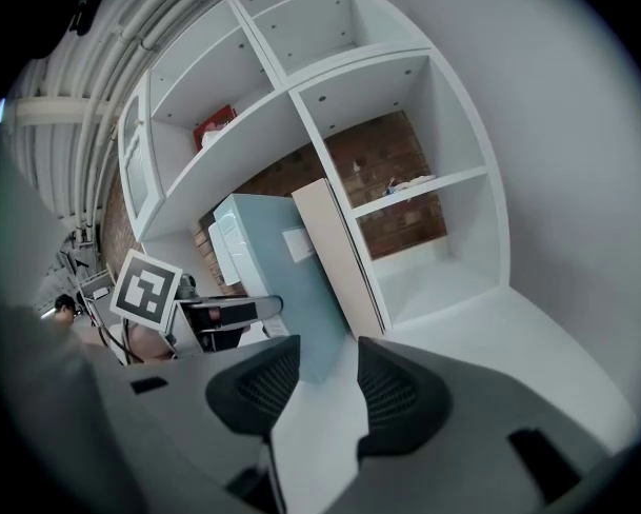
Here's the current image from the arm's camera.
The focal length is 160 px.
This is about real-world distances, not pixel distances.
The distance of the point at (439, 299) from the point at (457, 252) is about 198 millimeters.
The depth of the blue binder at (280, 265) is 230 millimeters.
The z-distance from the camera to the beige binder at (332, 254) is 261 millimeters.
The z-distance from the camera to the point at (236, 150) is 318 millimeters.
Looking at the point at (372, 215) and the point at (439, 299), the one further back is the point at (372, 215).
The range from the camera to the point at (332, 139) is 473 millimeters.
